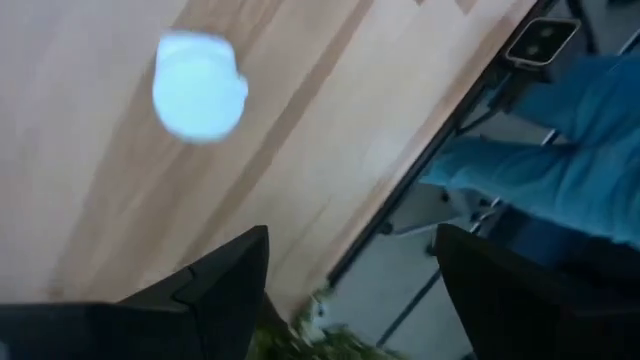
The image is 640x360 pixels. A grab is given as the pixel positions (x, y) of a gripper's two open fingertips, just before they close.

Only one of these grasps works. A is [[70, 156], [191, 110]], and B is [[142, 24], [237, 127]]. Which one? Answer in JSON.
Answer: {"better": "B", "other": "finger_hits_object"}

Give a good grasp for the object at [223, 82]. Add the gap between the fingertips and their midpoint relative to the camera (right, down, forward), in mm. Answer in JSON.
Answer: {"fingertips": [[135, 105], [250, 61]], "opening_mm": 64, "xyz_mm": [-68, -53, 170]}

